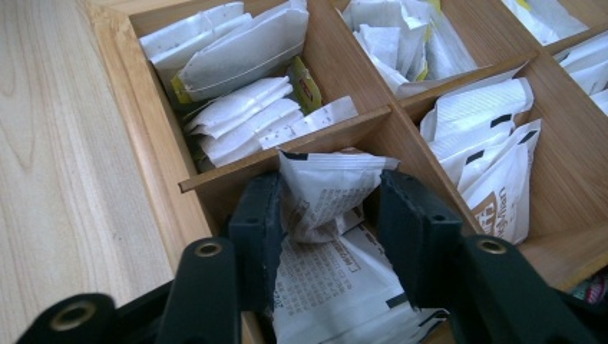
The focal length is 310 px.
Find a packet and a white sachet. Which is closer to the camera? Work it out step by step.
Packet: pixel (331, 181), depth ≈ 8.9 cm
White sachet: pixel (233, 108), depth ≈ 12.1 cm
Compare the depths: 8.9 < 12.1
Answer: packet
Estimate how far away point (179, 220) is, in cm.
8.3
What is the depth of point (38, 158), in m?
0.160
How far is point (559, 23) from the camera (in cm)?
16.0
